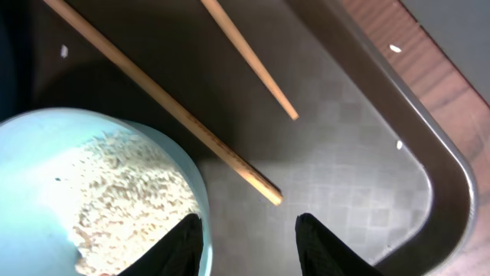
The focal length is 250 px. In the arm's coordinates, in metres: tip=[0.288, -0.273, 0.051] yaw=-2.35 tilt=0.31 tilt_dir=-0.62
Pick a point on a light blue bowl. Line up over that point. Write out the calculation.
Light blue bowl: pixel (47, 131)
Spot straight below the gripper: (249, 182)
Gap right in the picture ≈ -0.097 m
Gap up in the picture ≈ 0.032 m
Picture right, in the arm's axes = (cos(yaw), sin(yaw)) = (cos(-2.35), sin(-2.35)) = (-0.703, -0.711)
Picture up, in the arm's axes = (-sin(yaw), cos(yaw)) = (0.711, -0.703)
Move = gap right · picture right + gap up · picture up = -0.097 · (-0.703, -0.711) + 0.032 · (0.711, -0.703) = (0.091, 0.046) m
Target = tip + move = (0.288, -0.273) + (0.091, 0.046) = (0.379, -0.227) m
Distance to move = √(0.091² + 0.046²) = 0.102 m
Lined up to begin with (within 0.02 m)? 0.102 ≥ 0.02, so no
